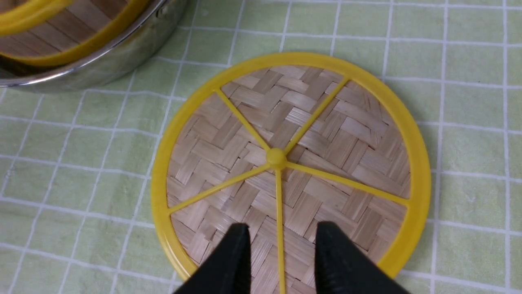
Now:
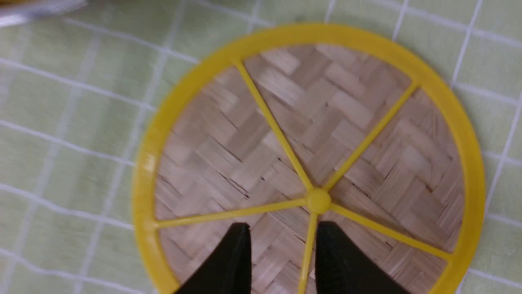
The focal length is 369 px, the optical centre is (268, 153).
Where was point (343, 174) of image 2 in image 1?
[297, 142]
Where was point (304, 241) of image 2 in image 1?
[275, 198]
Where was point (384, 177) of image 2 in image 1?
[330, 141]
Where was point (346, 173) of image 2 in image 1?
[299, 141]
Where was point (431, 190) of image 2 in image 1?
[374, 148]
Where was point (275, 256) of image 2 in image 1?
[255, 213]
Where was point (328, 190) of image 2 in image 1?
[285, 153]
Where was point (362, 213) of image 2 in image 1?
[318, 170]
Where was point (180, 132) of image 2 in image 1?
[181, 142]
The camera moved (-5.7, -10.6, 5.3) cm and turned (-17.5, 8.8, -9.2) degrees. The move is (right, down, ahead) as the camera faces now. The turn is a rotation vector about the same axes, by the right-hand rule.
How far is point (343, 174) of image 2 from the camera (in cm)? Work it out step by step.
Same point in image 1: (297, 142)
Lens distortion: small
Corrected for the turn = (297, 142) rotated by (17.5, -8.8, 9.2) degrees = (251, 25)
Parallax in y = 25 - 174 = -149 px
Pixels from centre = 25 - 153 = -128 px
Depth = (focal length * move down - pixels from centre * move ahead) / parallax = (369 * (-10.6) - (-128) * 5.3) / (-149) = (-3911.4 - (-678.4)) / (-149) = -3233 / (-149) = 21.7 cm
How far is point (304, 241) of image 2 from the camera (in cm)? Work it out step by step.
Same point in image 1: (275, 198)
Lens distortion: small
Corrected for the turn = (275, 198) rotated by (17.5, -8.8, 9.2) degrees = (219, 80)
Parallax in y = 80 - 241 = -161 px
Pixels from centre = 80 - 153 = -73 px
Depth = (focal length * move down - pixels from centre * move ahead) / parallax = (369 * (-10.6) - (-73) * 5.3) / (-161) = (-3911.4 - (-386.9)) / (-161) = -3524.5 / (-161) = 21.9 cm
